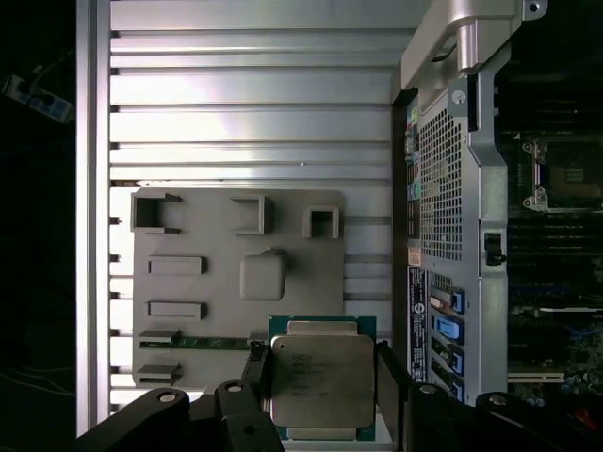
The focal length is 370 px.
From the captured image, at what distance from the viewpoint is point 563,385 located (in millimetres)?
360

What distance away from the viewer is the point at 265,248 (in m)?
0.384

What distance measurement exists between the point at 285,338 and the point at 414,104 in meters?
0.278

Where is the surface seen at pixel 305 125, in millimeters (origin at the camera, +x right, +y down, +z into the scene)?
(6, -112, 390)

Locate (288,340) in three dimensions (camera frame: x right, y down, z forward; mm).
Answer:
(-4, 43, 150)

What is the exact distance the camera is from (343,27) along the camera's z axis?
1.271ft

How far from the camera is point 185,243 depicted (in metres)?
0.387

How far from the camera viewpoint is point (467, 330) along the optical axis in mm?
235

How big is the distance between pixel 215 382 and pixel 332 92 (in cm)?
32.6

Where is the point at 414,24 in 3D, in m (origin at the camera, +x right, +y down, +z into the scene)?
(0.119, -0.218, 0.384)

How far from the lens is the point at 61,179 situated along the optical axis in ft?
4.003

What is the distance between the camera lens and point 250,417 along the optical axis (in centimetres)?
9.2

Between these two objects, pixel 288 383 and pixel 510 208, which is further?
pixel 510 208

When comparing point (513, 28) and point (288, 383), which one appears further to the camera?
point (513, 28)

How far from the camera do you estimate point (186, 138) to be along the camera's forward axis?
15.49 inches

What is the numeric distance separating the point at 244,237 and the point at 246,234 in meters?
0.034

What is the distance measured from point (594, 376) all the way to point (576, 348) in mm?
34

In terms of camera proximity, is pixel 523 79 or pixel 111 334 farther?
pixel 111 334

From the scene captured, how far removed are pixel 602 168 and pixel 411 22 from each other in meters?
0.241

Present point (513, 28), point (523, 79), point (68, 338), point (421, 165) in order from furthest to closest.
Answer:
point (68, 338) > point (523, 79) > point (421, 165) > point (513, 28)

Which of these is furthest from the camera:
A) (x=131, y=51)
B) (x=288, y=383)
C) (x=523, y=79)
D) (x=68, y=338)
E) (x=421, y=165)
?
(x=68, y=338)

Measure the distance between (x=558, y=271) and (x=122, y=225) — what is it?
1.470ft

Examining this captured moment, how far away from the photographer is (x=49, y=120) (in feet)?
3.997
